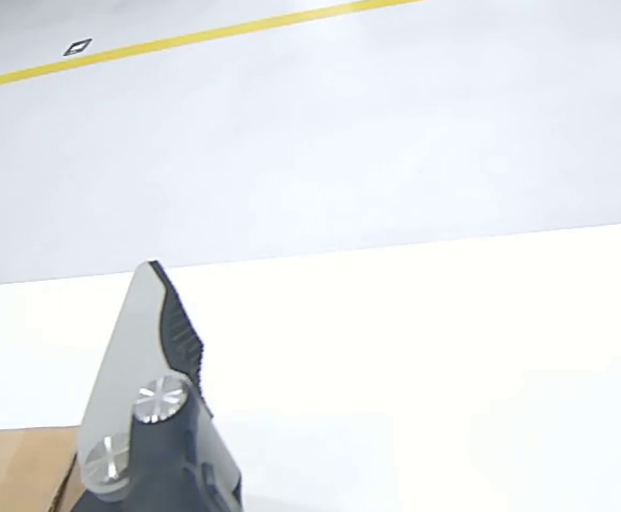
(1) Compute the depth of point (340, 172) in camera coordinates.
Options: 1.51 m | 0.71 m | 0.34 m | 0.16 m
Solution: 1.51 m
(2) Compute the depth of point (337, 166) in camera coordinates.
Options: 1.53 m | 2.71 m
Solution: 1.53 m
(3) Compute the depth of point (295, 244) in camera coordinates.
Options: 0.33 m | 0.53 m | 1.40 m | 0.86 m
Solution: 1.40 m
